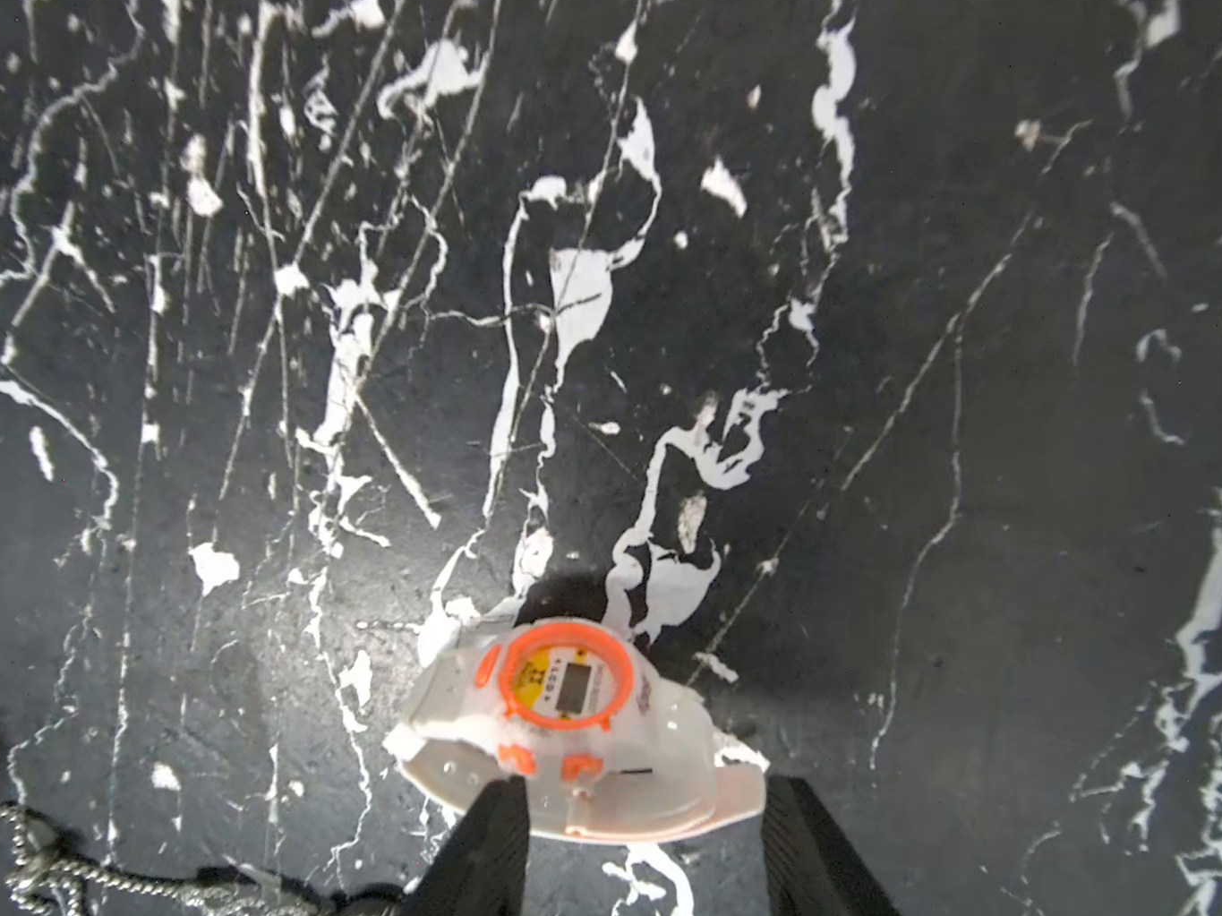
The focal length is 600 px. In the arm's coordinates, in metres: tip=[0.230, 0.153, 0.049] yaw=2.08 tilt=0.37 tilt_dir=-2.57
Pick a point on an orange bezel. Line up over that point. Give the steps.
Orange bezel: at (567, 713)
Going straight down, the gripper lands at: (658, 747)
Gap right in the image ≈ -0.017 m
Gap up in the image ≈ 0.007 m
Image right, in the arm's axes = (cos(yaw), sin(yaw)) = (cos(2.08), sin(2.08)) = (-0.487, 0.873)
Image up, in the arm's axes = (-sin(yaw), cos(yaw)) = (-0.873, -0.487)
Move = gap right × image right + gap up × image up = -0.017 × (-0.487, 0.873) + 0.007 × (-0.873, -0.487) = (0.002, -0.018) m
New position = tip + move = (0.230, 0.153) + (0.002, -0.018) = (0.232, 0.135) m
Length of the move = √(0.002² + (-0.018)²) = 0.018 m
Already lined up (within 0.02 m)? 0.018 < 0.02, so yes
